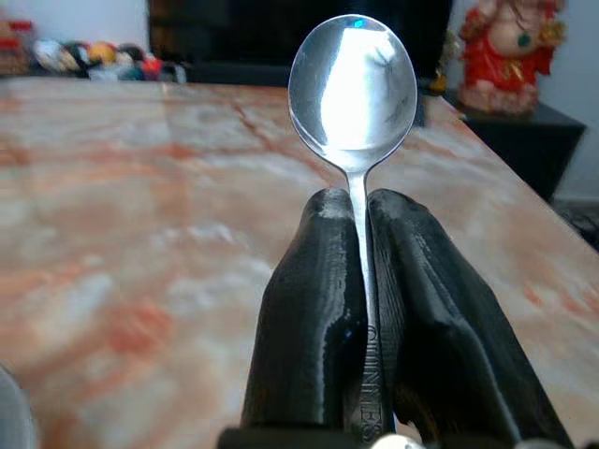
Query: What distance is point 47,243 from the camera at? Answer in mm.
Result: About 297 mm.
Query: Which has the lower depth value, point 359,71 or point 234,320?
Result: The closer one is point 359,71.
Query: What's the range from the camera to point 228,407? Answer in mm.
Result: Roughly 189 mm.
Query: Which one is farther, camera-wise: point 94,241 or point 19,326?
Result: Point 94,241.
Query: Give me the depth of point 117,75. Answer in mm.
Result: It's 1280 mm away.
